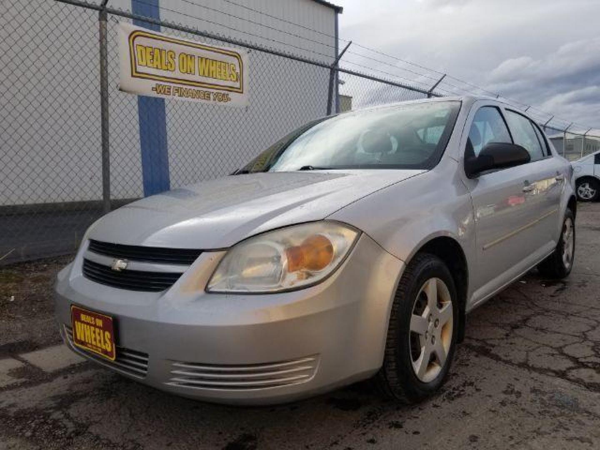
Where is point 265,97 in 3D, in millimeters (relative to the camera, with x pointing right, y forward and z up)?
(-838, 11773, 3067)

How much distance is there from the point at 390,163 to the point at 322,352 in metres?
1.25

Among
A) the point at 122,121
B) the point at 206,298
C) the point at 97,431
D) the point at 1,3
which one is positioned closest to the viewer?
the point at 206,298

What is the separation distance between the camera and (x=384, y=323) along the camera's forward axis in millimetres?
1887

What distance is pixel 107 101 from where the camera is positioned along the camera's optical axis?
4500 mm

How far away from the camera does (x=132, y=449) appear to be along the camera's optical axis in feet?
6.36

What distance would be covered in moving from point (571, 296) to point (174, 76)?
416 centimetres

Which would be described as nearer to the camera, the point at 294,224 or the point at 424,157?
the point at 294,224

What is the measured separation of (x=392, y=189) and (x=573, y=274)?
3.36 meters

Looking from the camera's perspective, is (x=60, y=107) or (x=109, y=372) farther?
(x=60, y=107)

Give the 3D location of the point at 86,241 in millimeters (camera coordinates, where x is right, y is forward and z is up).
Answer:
(-1027, 2355, -77)

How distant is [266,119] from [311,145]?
9019mm

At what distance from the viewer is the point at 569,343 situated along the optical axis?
2.92 meters

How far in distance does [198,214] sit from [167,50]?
3381mm

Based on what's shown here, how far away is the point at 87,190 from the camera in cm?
936

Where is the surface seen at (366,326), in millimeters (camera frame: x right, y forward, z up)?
(251, 1833, -381)

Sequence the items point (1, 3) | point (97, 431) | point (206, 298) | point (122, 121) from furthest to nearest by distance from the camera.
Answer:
point (122, 121) → point (1, 3) → point (97, 431) → point (206, 298)

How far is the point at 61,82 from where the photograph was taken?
29.1 ft

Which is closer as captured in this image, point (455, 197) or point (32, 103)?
point (455, 197)

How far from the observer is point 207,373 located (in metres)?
1.71

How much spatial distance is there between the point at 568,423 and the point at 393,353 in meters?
0.80

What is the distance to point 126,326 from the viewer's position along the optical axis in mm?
1813

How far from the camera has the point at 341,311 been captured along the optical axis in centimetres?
176
